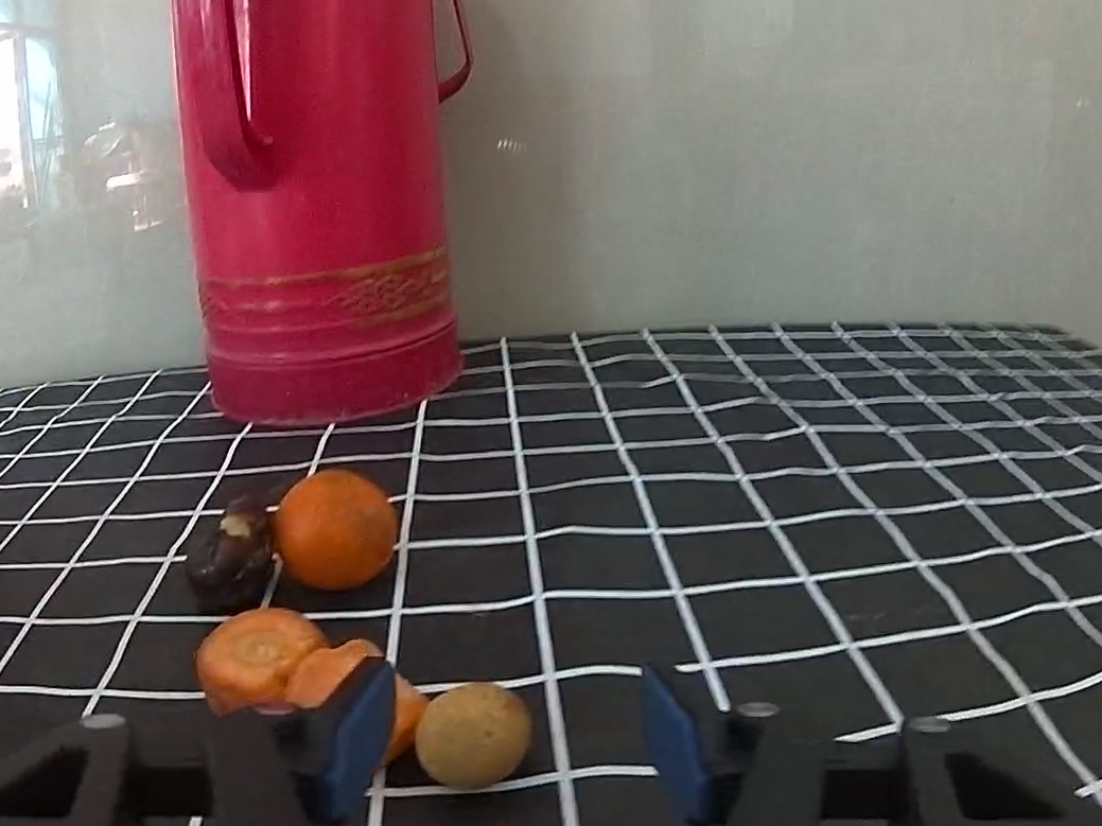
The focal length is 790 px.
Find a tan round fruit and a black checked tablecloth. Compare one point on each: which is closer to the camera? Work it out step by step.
Tan round fruit: pixel (474, 735), depth ≈ 17.0 cm
Black checked tablecloth: pixel (912, 533), depth ≈ 27.5 cm
Compare the depths: 17.0 < 27.5
Closer to the camera: tan round fruit
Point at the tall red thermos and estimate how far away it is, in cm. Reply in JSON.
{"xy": [318, 99], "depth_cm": 32.8}
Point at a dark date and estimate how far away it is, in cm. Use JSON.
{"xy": [233, 555], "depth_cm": 24.3}
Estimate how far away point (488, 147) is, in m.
0.477
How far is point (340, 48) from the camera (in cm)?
32.2
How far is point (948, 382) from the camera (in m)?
0.419
